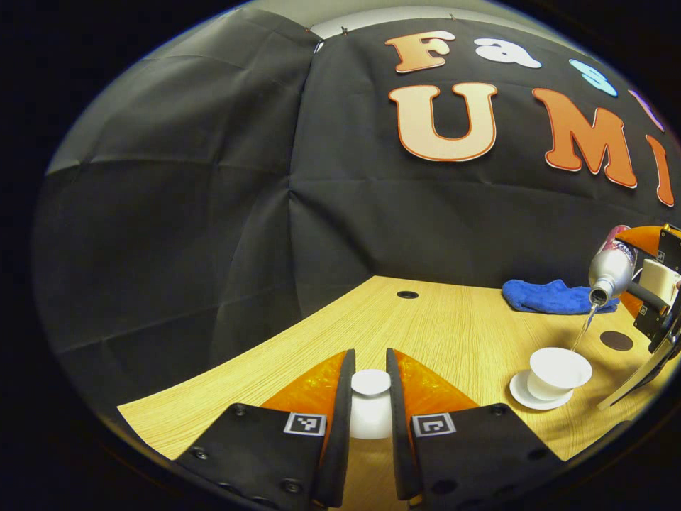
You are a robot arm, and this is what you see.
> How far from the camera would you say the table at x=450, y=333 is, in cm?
The depth is 34.4 cm.
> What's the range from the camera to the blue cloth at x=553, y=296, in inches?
Depth: 14.8 in.
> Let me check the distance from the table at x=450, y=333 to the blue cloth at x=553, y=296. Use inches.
About 13.7 in, straight-line.
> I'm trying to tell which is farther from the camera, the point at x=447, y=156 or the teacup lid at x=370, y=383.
The point at x=447, y=156 is the farther one.
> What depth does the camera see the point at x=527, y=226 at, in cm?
That's 46.2 cm.
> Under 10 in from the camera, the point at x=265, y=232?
nope
